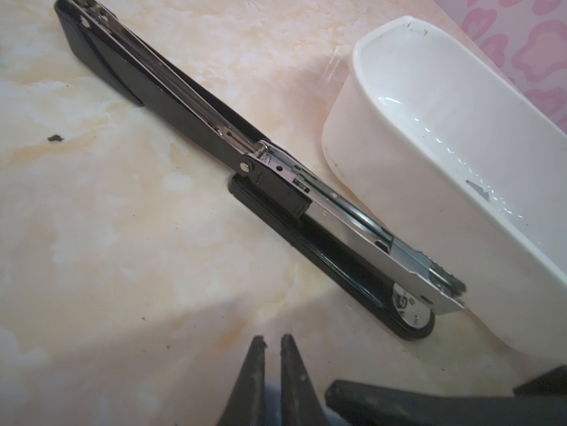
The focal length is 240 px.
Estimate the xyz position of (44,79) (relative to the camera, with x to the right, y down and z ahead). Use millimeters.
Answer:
(-144, -75, 135)

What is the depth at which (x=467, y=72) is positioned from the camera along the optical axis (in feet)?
0.71

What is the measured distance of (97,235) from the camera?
11.3 cm

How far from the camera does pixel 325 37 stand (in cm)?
27.7

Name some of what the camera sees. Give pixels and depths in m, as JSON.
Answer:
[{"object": "stapler", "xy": [272, 173], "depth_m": 0.131}]

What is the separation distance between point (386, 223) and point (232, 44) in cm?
19.4

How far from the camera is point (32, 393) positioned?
84 mm

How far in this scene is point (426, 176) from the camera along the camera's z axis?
129mm

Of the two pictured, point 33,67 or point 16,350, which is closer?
point 16,350

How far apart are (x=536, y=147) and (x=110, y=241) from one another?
0.33 m

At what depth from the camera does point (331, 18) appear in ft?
0.99

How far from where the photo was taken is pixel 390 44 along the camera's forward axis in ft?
0.62

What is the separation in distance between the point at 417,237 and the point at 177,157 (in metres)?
0.16

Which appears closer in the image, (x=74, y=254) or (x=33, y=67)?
(x=74, y=254)

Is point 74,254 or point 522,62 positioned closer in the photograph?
point 74,254

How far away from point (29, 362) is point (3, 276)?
3.6 cm

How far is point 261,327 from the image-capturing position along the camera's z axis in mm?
123

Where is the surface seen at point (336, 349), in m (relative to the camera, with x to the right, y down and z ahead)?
(0.029, 0.070, 0.133)
